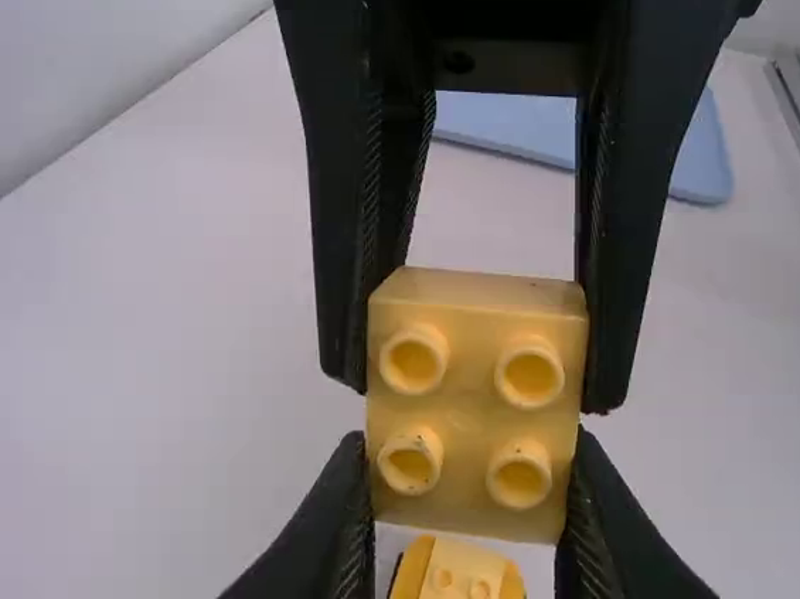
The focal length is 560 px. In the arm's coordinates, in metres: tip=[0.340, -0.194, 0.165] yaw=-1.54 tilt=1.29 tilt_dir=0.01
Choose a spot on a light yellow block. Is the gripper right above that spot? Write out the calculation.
Light yellow block: at (476, 354)
Going straight down, the gripper lands at: (468, 465)
Offset right in the image ≈ -0.001 m
Offset up in the image ≈ 0.001 m
Image right, in the arm's axes = (cos(yaw), sin(yaw)) = (cos(-1.54), sin(-1.54)) = (0.031, -1.000)
Image up, in the arm's axes = (-sin(yaw), cos(yaw)) = (1.000, 0.031)
Move = offset right * image right + offset up * image up = -0.001 * (0.031, -1.000) + 0.001 * (1.000, 0.031) = (0.001, 0.001) m
New position = tip + move = (0.340, -0.194) + (0.001, 0.001) = (0.341, -0.193) m
Distance to move = sqrt(0.001^2 + 0.001^2) = 0.001 m
Lined up (within 0.02 m)? 0.001 < 0.02, so yes
